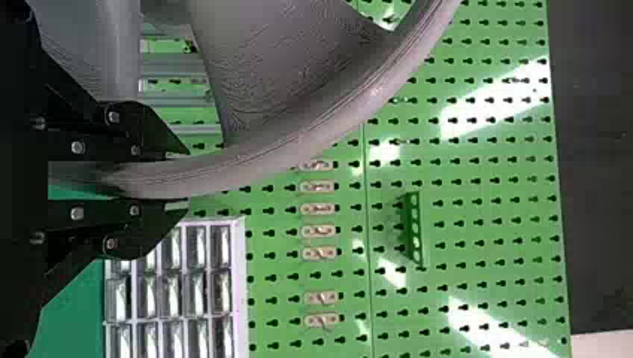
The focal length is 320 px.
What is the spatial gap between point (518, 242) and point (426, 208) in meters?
0.286

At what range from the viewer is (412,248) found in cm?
71.5

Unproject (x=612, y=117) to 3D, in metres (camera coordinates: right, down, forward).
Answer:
(0.837, -0.185, 0.906)

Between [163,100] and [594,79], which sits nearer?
[163,100]

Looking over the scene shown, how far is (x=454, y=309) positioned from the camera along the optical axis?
74.6 centimetres

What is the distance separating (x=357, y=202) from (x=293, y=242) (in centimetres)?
17.1

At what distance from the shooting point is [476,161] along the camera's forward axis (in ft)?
2.571

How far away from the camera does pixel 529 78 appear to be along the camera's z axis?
2.633ft

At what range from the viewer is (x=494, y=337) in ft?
2.465

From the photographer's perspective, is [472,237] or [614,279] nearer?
[472,237]

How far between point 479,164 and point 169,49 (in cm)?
76.8

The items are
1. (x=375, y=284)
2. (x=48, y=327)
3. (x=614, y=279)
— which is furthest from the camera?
(x=614, y=279)

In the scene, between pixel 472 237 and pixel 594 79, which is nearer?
pixel 472 237

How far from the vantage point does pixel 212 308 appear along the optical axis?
547 mm

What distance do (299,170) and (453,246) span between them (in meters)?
0.402

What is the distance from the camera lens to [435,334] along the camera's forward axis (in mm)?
738

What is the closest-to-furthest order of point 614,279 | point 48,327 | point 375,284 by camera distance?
point 48,327 → point 375,284 → point 614,279

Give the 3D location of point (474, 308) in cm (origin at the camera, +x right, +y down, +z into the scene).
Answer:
(36.6, 29.6, 75.1)

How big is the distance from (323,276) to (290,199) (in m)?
0.188

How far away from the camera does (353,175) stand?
0.743 m

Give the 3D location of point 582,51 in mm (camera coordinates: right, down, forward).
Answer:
(754, -373, 907)

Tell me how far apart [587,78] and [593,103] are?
0.243 ft

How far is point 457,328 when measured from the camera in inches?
29.29
